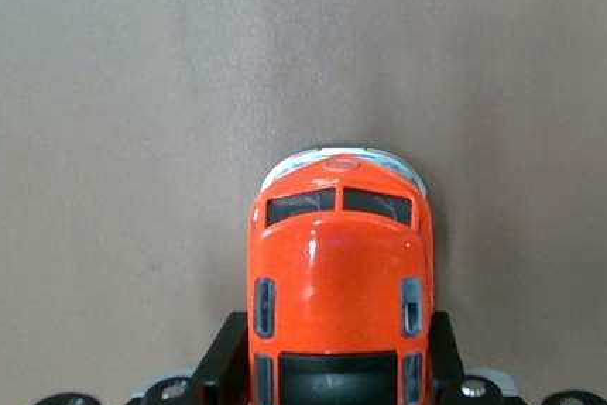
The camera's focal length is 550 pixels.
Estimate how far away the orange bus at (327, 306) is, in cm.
13.8
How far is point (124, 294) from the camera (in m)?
0.18
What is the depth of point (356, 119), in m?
0.17
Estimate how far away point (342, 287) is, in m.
0.13
